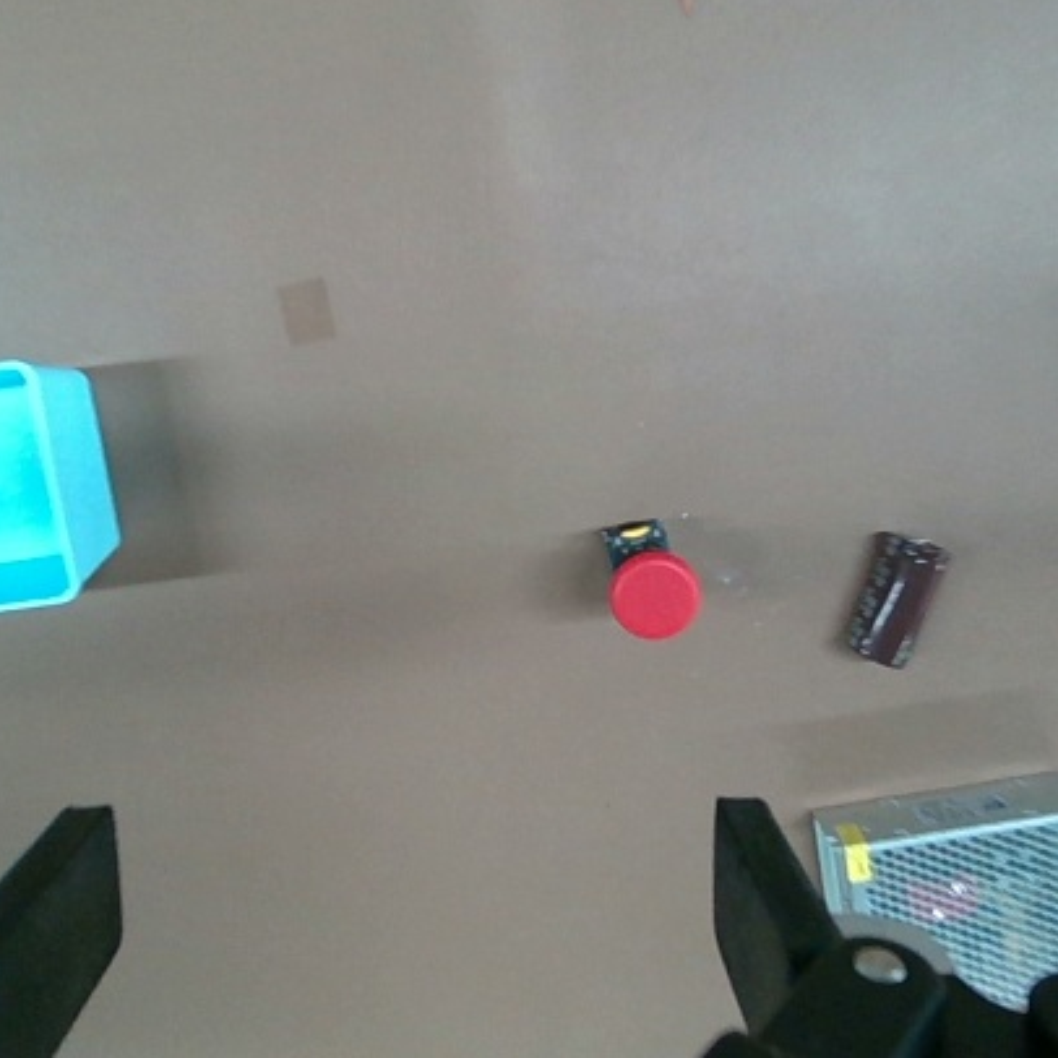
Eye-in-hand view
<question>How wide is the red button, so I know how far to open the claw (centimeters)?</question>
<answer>The breadth of the red button is about 3.8cm.</answer>
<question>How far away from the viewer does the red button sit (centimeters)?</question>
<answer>The red button has a depth from the camera of 43.2cm.</answer>
